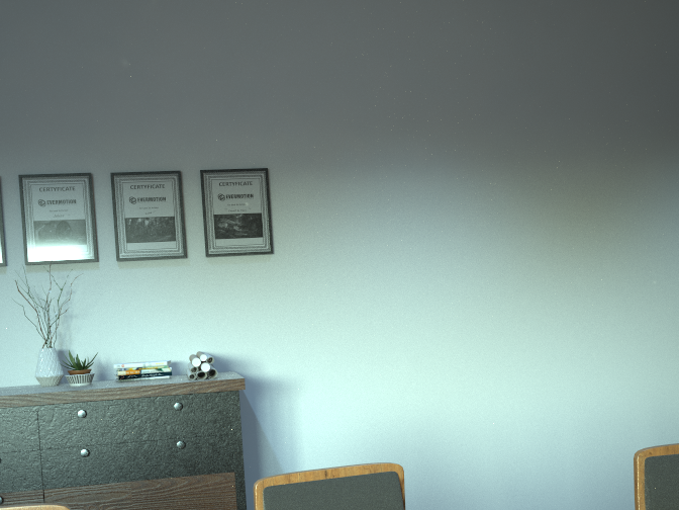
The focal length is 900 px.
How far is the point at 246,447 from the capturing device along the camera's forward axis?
5.02m

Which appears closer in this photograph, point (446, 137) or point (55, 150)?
point (55, 150)

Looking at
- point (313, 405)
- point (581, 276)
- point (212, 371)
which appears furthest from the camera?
point (581, 276)

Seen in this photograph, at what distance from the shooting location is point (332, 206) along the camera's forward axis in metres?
5.23

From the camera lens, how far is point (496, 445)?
5.30 m

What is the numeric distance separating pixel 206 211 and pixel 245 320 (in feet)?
2.11

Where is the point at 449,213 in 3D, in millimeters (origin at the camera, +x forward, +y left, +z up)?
(5357, -649, 245)

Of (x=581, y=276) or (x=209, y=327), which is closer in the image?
(x=209, y=327)

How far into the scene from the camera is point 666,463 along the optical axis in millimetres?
2237

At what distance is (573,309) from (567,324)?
10 centimetres

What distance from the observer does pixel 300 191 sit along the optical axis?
520cm

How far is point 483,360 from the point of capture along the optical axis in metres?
5.33

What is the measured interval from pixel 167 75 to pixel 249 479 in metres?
2.31

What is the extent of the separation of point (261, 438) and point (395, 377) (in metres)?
0.86

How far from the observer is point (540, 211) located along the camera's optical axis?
5466mm

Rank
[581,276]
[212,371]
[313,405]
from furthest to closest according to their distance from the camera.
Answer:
[581,276], [313,405], [212,371]

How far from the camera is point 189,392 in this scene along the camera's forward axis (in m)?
4.24

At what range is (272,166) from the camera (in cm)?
518

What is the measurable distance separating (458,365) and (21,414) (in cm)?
249

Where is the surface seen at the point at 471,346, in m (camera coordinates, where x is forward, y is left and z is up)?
(5.32, -0.79, -0.55)

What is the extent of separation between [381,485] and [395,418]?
118 inches

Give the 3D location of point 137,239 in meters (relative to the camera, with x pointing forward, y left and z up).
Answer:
(4.99, 1.11, 0.08)

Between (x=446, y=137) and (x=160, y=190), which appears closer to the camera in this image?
(x=160, y=190)
